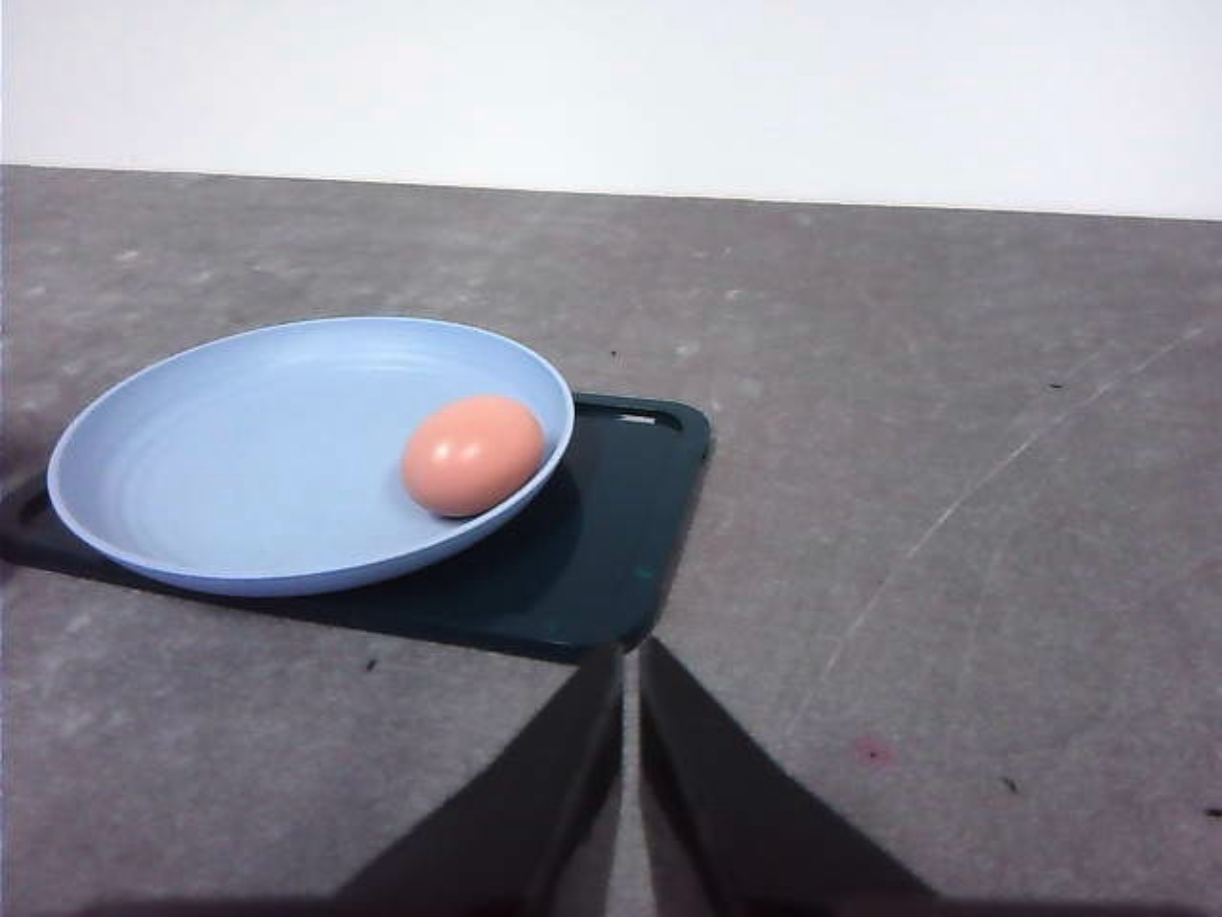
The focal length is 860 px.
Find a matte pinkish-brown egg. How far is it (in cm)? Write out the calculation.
Pixel: (474, 457)
Endpoints: (408, 494), (535, 415)
Span in the image = sqrt((535 - 408)^2 + (494 - 415)^2) = 150 px
Physical span ≈ 5.5 cm
Depth = focal length * physical span / span in the image = 860 * 5.5 / 150 = 31.5 cm
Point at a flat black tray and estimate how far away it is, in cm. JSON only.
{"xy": [594, 554], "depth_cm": 32.0}
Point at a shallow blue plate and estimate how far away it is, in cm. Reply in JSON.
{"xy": [230, 469], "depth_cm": 36.0}
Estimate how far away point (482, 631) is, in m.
0.283
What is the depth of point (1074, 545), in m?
0.329
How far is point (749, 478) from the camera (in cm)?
36.9
